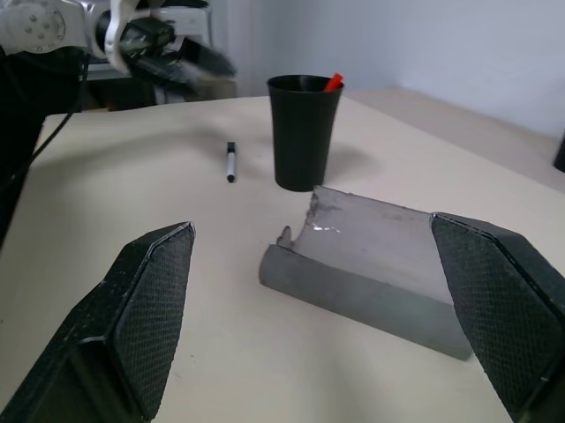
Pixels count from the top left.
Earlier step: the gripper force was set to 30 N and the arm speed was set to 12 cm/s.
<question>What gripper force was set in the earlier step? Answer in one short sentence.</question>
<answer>The gripper force was set to 30 N.</answer>
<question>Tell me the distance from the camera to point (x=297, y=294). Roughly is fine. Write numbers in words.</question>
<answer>two hundred fifty-four millimetres</answer>
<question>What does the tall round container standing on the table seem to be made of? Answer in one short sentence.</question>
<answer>It seems to be made of plastic.</answer>
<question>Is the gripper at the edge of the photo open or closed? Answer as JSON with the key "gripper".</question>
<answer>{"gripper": "open"}</answer>
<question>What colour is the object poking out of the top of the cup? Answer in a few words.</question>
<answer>Bright red.</answer>
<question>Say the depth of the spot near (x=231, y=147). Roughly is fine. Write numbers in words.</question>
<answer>four hundred sixty-six millimetres</answer>
